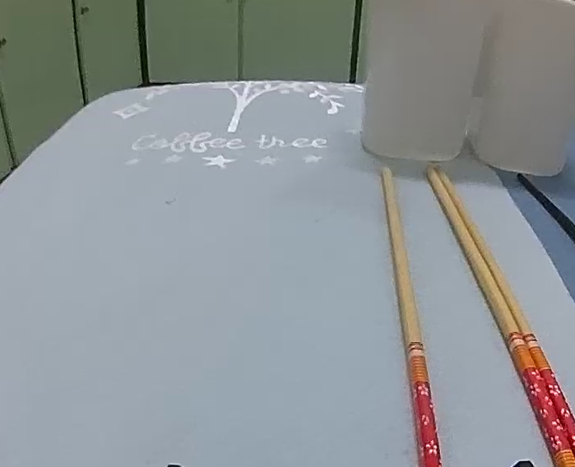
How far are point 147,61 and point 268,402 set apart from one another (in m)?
2.260

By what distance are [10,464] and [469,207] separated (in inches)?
9.76

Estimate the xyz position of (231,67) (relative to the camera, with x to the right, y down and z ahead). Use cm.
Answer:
(-24.6, -71.3, 206.0)

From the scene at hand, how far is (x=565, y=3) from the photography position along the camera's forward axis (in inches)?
9.54

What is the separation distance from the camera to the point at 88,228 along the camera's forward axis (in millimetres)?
249

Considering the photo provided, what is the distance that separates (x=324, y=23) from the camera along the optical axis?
1842 millimetres

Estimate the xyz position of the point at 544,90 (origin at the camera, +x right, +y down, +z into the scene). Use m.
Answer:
(0.155, -0.096, 0.277)

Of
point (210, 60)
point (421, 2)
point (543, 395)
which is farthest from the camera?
point (210, 60)

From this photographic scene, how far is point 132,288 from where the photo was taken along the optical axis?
20.7 cm

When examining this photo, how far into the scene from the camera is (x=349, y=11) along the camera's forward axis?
1.785 meters

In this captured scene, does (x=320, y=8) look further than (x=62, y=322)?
Yes

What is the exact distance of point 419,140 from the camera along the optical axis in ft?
1.011

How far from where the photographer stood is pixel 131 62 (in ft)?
6.754

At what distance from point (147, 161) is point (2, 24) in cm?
141.0

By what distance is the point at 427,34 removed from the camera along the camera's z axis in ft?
0.882

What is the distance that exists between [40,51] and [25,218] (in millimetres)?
1546

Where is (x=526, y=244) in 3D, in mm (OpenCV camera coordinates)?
(120, 2, 237)

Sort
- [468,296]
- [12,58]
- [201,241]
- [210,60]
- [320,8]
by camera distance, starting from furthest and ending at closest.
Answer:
[210,60] > [320,8] > [12,58] > [201,241] > [468,296]

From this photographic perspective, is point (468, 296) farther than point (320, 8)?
No

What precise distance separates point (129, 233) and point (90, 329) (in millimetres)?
67

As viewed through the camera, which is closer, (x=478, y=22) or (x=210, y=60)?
(x=478, y=22)

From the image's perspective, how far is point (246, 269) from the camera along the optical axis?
217 millimetres

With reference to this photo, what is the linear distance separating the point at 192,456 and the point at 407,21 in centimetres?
24.7
